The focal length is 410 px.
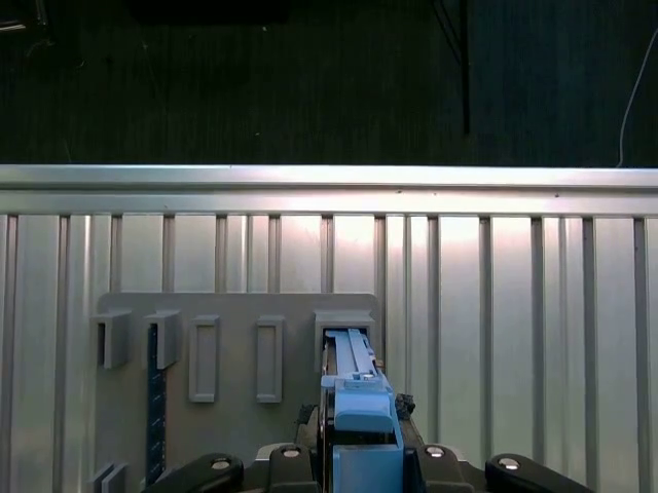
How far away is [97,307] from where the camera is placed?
0.294 metres

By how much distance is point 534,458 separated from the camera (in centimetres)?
30.2

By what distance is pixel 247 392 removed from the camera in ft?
0.955

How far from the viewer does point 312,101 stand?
3.686 feet

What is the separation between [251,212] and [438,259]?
0.145 m

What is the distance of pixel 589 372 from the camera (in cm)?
30.4

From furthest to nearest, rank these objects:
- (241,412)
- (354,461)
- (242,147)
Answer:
(242,147) > (241,412) > (354,461)

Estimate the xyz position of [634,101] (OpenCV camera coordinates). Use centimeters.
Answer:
(87.2, -42.8, 114.6)

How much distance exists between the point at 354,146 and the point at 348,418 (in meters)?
1.054

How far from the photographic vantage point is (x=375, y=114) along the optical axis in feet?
3.687

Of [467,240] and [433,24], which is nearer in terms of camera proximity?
[467,240]

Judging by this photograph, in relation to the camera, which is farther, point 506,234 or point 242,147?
point 242,147

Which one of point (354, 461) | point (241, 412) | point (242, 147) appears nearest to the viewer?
point (354, 461)

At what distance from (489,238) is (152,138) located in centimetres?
106.2

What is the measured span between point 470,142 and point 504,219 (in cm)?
90.5

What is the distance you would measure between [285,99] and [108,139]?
0.504 meters

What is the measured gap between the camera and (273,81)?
1125 mm

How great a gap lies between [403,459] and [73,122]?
131.3 cm

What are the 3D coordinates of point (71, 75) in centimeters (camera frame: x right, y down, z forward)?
(-72.0, -49.1, 112.3)

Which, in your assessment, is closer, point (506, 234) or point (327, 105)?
point (506, 234)

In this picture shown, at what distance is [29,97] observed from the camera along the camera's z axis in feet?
3.680

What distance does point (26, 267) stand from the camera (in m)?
0.301

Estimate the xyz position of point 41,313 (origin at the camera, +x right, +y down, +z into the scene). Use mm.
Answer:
(-214, 47, 300)
